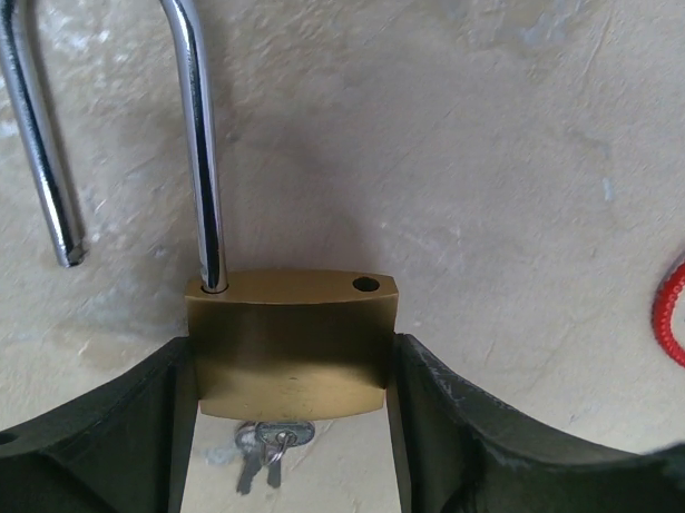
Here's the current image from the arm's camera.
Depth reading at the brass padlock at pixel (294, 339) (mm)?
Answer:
130 mm.
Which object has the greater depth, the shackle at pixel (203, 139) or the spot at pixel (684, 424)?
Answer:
The spot at pixel (684, 424).
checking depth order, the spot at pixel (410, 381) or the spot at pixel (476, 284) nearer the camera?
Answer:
The spot at pixel (410, 381).
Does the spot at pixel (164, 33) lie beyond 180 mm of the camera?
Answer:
No.
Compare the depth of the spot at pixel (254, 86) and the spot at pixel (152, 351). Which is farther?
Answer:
The spot at pixel (152, 351).
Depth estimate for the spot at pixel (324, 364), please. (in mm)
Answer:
134 mm.
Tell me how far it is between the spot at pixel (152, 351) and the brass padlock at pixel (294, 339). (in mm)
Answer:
52 mm.
